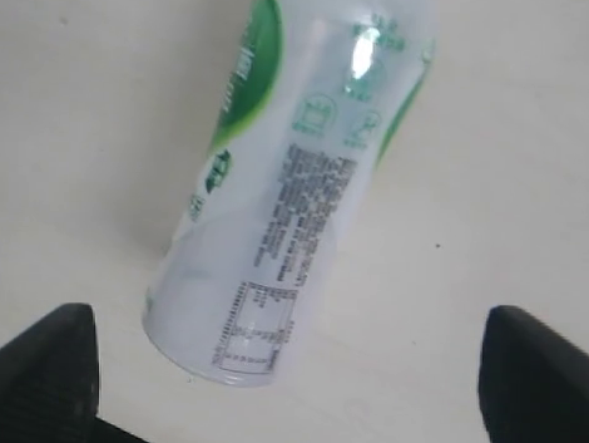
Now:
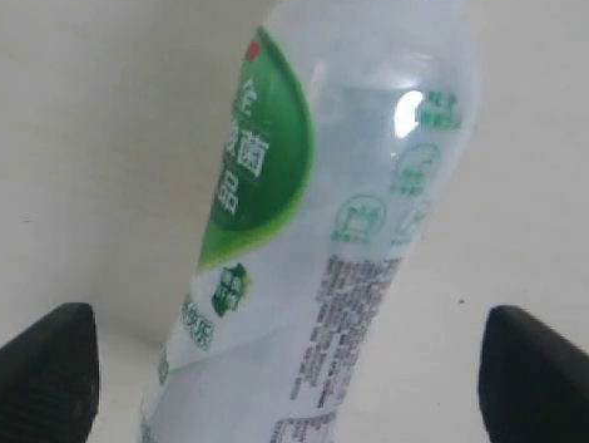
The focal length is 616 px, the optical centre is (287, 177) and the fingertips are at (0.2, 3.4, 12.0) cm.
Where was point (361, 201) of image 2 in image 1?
[316, 98]
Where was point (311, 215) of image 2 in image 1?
[277, 108]
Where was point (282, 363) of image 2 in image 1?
[248, 231]
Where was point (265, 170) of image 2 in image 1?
[250, 74]
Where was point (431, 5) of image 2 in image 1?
out of view
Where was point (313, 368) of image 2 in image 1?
[274, 242]
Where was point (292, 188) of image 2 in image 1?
[265, 86]
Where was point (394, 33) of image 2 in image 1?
out of view
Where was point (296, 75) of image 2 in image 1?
[277, 2]
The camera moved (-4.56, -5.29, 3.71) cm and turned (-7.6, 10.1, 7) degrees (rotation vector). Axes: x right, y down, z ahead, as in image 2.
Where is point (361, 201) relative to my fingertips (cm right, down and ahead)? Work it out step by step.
Match in image 1: (316, 98)
Lens distortion: small
Corrected for the turn = (316, 98) rotated by (7.6, -10.1, -7) degrees = (191, 16)
Parallax in y = 16 - 201 = -185 px
Pixels from centre = 16 - 177 = -161 px
Depth = (focal length · move down - pixels from centre · move ahead) / parallax = (616 · (-5.29) - (-161) · 3.71) / (-185) = (-3258.64 - (-597.31)) / (-185) = -2661.33 / (-185) = 14.4 cm
Right of the camera = (x - centre x) · depth / focal length = (361 - 287) · 14.4 / 616 = 1.7 cm
Down from the camera = (y - centre y) · depth / focal length = (201 - 177) · 14.4 / 616 = 0.6 cm
From the fingertips = (right, down, depth) - fingertips = (1.7, 0.6, 14.4) - (0.2, 3.4, 12.0) = (1.5, -2.8, 2.4) cm
Would the fingertips close on that exact spot? no
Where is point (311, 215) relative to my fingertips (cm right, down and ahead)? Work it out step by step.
Match in image 1: (277, 108)
Lens distortion: small
Corrected for the turn = (277, 108) rotated by (7.6, -10.1, -7) degrees = (151, 30)
Parallax in y = 30 - 215 = -185 px
Pixels from centre = 30 - 177 = -147 px
Depth = (focal length · move down - pixels from centre · move ahead) / parallax = (616 · (-5.29) - (-147) · 3.71) / (-185) = (-3258.64 - (-545.37)) / (-185) = -2713.27 / (-185) = 14.7 cm
Right of the camera = (x - centre x) · depth / focal length = (311 - 287) · 14.7 / 616 = 0.6 cm
Down from the camera = (y - centre y) · depth / focal length = (215 - 177) · 14.7 / 616 = 0.9 cm
From the fingertips = (right, down, depth) - fingertips = (0.6, 0.9, 14.7) - (0.2, 3.4, 12.0) = (0.4, -2.5, 2.7) cm
Would the fingertips close on that exact spot? no
